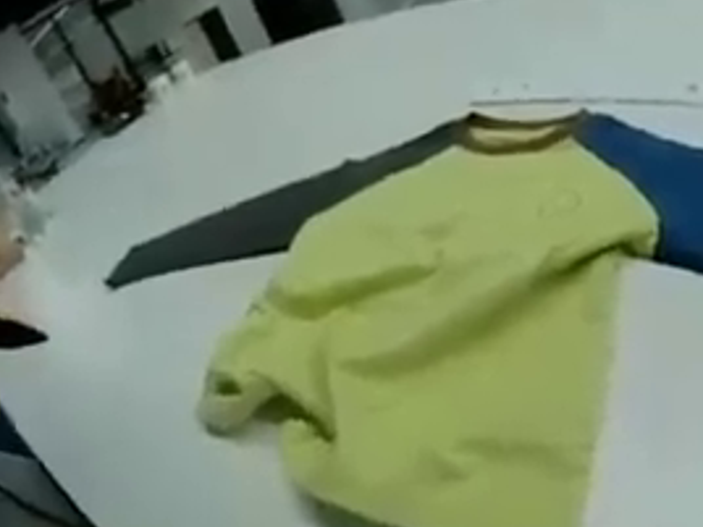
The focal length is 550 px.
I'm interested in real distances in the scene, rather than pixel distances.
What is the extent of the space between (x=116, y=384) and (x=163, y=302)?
0.353ft

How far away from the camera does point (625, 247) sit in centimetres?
32.9

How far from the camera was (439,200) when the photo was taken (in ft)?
1.55

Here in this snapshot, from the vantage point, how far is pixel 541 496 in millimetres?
228

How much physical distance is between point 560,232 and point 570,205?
0.03m

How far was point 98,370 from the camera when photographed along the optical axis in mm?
518

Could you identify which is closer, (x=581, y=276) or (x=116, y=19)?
(x=581, y=276)

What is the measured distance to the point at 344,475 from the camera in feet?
0.92

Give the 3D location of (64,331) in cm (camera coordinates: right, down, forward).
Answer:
(-36.9, 7.3, 63.9)

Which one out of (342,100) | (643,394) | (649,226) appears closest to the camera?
(643,394)

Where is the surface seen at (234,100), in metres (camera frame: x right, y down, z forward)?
(-0.261, -0.361, 1.173)

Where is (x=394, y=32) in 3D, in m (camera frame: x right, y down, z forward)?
(0.076, -0.483, 1.085)

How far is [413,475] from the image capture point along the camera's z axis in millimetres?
268

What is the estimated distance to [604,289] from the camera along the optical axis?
309mm

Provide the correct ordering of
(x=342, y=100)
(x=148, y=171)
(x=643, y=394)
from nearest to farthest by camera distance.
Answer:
(x=643, y=394), (x=342, y=100), (x=148, y=171)

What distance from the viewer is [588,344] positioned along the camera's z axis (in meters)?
0.28

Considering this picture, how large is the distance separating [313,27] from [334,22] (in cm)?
14.2

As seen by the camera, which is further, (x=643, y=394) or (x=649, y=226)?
(x=649, y=226)

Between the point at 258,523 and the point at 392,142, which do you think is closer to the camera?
the point at 258,523

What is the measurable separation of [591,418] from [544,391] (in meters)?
0.03

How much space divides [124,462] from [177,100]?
1.42 meters

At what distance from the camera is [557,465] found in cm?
23.7

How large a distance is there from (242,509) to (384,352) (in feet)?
0.42
